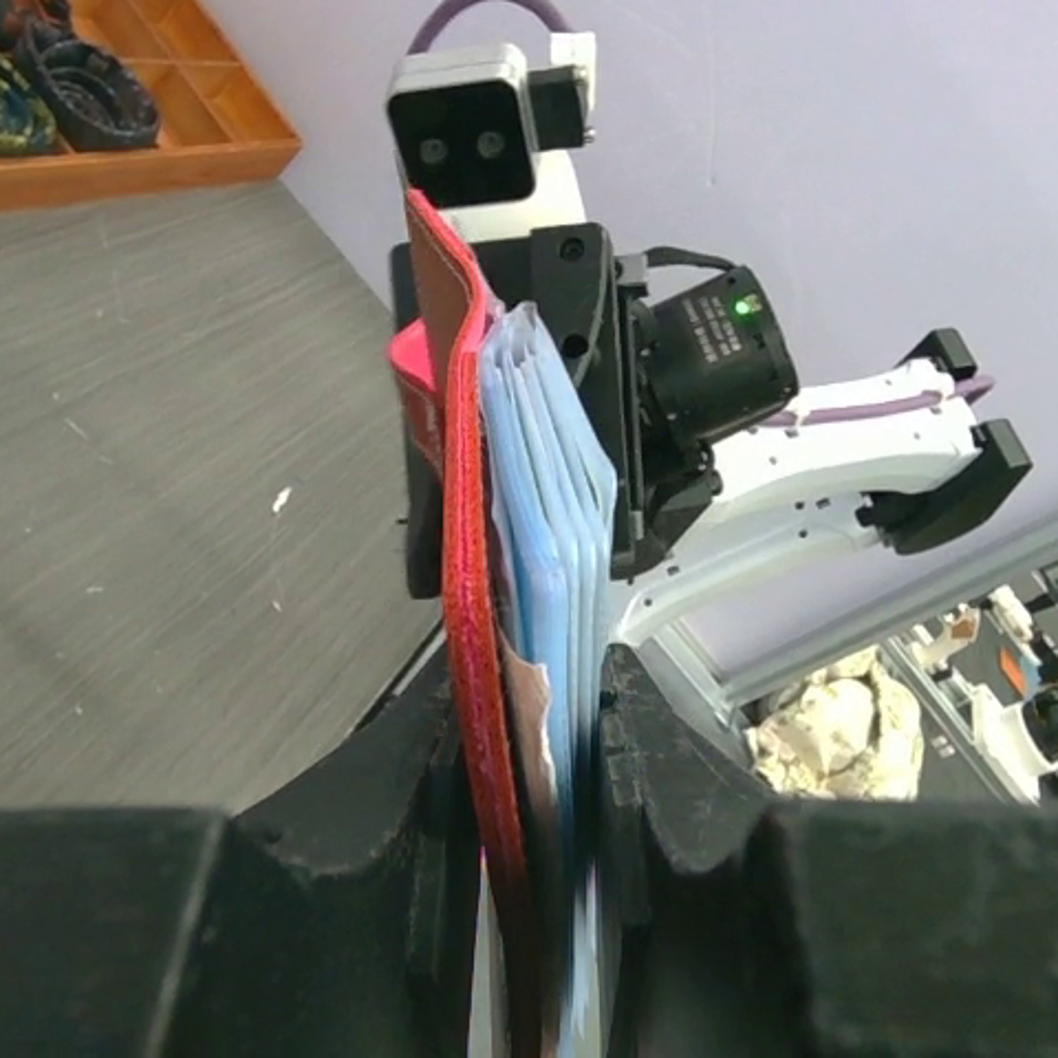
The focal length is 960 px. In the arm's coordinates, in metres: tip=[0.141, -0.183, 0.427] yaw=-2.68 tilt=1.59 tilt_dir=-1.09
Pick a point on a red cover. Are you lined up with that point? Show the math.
Red cover: at (455, 296)
Going straight down, the gripper lands: left of the image
Error right in the image ≈ -0.038 m (measured parallel to the ground, though from here the point appears right of the landing spot)
Error up in the image ≈ 0.032 m
Image right, in the arm's axes = (cos(yaw), sin(yaw)) = (cos(-2.68), sin(-2.68)) = (-0.895, -0.445)
Image up, in the arm's axes = (-sin(yaw), cos(yaw)) = (0.445, -0.895)
Move = error right * image right + error up * image up = -0.038 * (-0.895, -0.445) + 0.032 * (0.445, -0.895) = (0.048, -0.012) m
New position = tip + move = (0.141, -0.183) + (0.048, -0.012) = (0.189, -0.195) m
Length of the move = sqrt(0.048^2 + (-0.012)^2) = 0.049 m
Lined up (within 0.02 m)? 0.049 >= 0.02, so no
